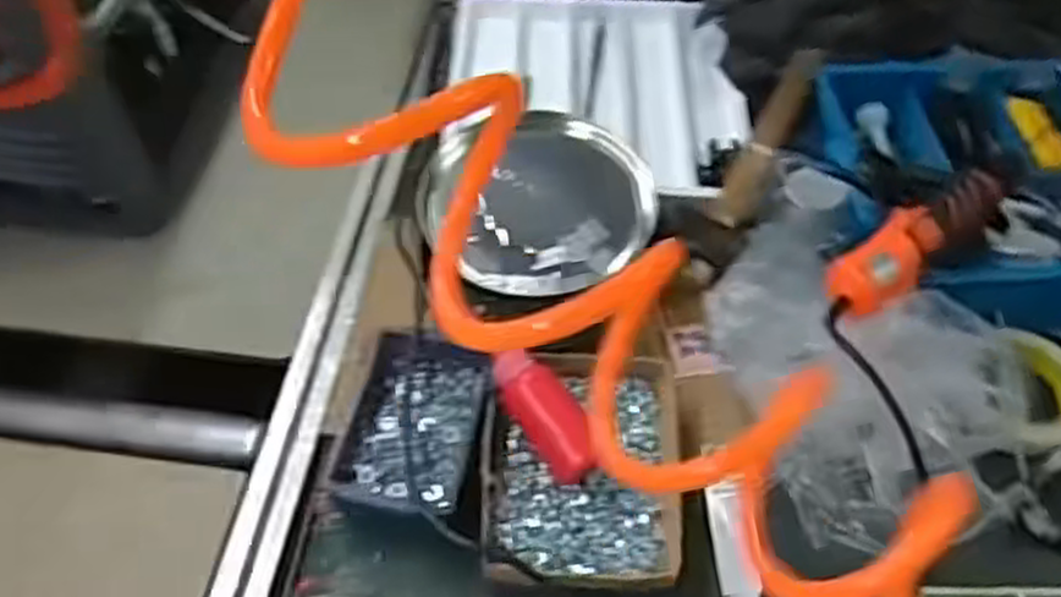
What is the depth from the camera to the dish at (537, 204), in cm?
78.5
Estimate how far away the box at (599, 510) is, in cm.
69.6
